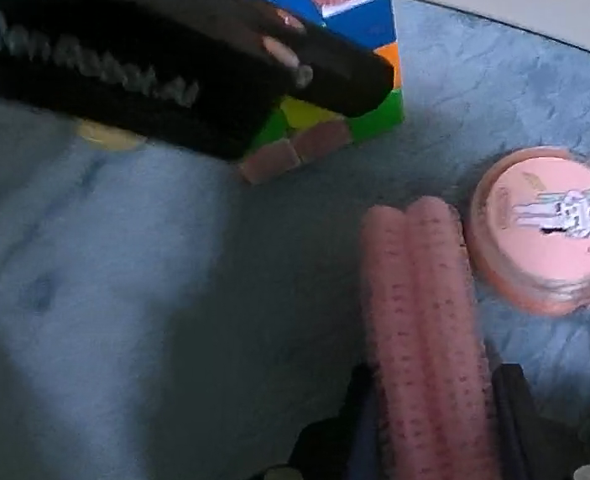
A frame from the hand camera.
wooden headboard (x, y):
Not in the image
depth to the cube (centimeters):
11.4
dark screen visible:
No
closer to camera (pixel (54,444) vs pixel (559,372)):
pixel (559,372)
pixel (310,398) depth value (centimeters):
13.4
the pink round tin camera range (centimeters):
11.1
